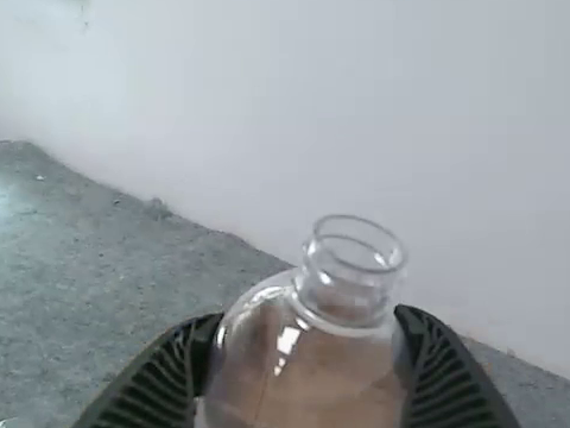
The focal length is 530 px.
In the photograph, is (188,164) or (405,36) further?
(188,164)

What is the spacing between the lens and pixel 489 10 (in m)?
0.43

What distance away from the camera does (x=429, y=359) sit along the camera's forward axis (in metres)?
0.10

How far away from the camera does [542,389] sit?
487 millimetres

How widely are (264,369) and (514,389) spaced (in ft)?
1.45

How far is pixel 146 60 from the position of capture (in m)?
0.61

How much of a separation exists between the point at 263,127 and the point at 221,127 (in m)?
0.05

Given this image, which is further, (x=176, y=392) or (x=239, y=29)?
(x=239, y=29)

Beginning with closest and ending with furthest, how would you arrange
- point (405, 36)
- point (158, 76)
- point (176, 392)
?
point (176, 392), point (405, 36), point (158, 76)

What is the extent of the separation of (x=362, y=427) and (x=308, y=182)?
0.48m

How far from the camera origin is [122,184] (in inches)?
27.85

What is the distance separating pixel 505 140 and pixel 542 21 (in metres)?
0.10

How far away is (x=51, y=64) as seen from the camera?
689mm

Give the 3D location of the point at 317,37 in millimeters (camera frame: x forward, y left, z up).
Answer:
(508, -31, 168)

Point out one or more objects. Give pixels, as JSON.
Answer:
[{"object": "uncapped clear bottle", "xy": [315, 382]}]

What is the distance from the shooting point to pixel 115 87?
0.65 metres

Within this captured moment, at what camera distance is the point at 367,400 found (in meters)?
0.11

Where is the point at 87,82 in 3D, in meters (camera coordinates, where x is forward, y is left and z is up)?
(0.673, 0.239, 0.159)
